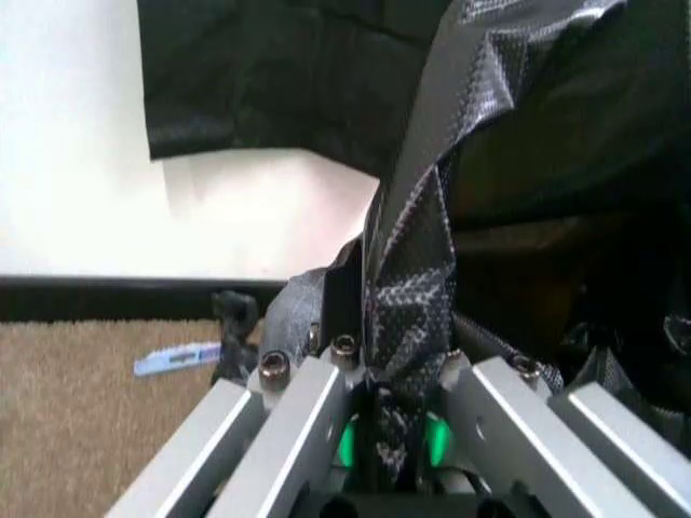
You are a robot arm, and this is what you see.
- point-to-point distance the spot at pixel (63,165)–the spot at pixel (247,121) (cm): 18.8
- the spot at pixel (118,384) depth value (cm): 40.7
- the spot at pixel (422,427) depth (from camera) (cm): 9.0
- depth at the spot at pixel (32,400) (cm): 37.0
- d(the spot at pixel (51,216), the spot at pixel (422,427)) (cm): 44.1
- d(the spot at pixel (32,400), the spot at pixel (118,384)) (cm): 7.7
